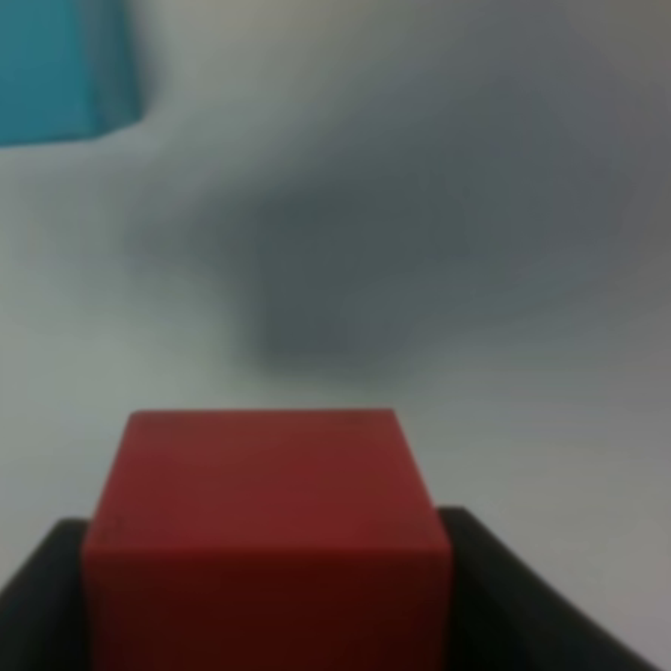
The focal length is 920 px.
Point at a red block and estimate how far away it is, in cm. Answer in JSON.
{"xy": [266, 552], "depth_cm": 10.4}
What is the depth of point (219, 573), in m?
0.104
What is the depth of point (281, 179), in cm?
21.2
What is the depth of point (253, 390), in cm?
22.5
